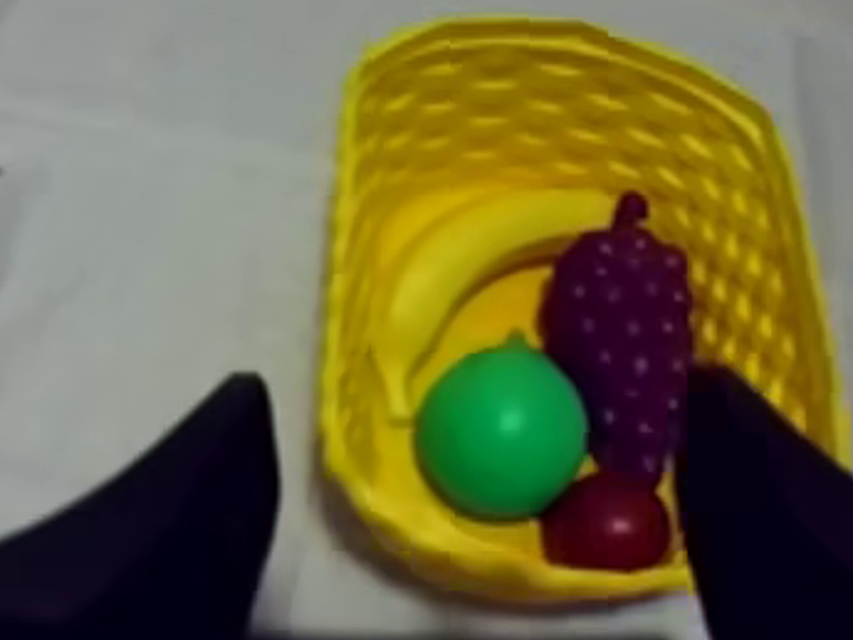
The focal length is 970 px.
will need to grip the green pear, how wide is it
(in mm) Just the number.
62
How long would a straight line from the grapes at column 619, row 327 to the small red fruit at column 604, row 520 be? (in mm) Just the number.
82
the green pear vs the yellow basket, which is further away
yellow basket
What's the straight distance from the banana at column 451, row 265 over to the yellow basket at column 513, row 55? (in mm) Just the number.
88
